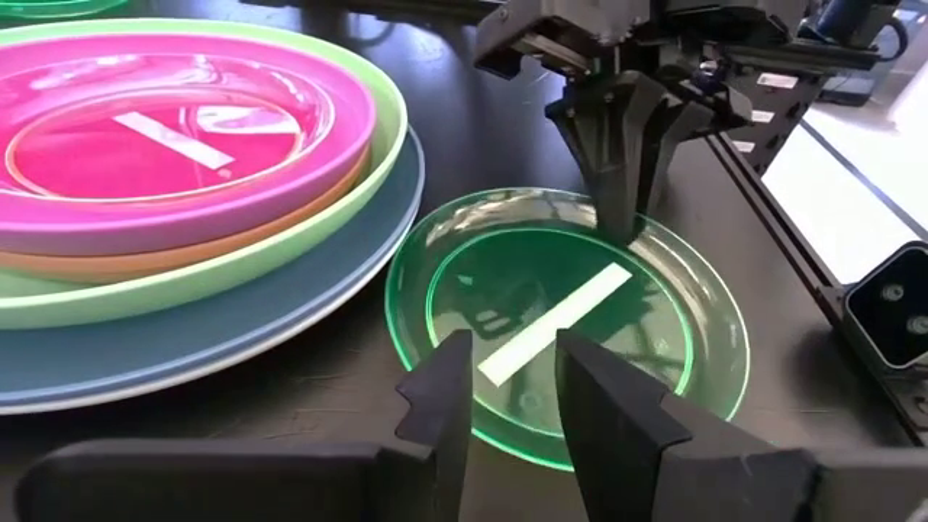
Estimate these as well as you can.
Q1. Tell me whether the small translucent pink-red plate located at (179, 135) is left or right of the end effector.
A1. left

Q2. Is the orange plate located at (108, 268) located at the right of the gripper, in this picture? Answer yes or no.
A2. no

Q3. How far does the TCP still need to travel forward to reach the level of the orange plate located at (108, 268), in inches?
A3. about 2 inches

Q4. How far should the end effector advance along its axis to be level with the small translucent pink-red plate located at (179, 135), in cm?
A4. about 14 centimeters

